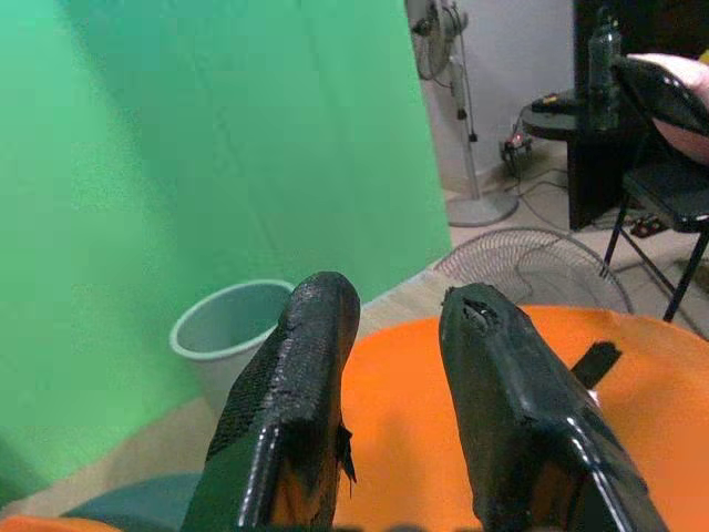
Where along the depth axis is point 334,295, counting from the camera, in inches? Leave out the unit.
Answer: 3
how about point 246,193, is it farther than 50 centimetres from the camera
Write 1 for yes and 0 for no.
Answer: 0
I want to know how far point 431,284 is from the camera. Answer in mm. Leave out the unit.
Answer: 435
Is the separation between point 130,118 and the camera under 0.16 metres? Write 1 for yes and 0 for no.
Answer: 0
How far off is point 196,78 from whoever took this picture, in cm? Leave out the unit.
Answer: 29
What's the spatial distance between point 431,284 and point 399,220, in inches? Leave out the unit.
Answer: 3
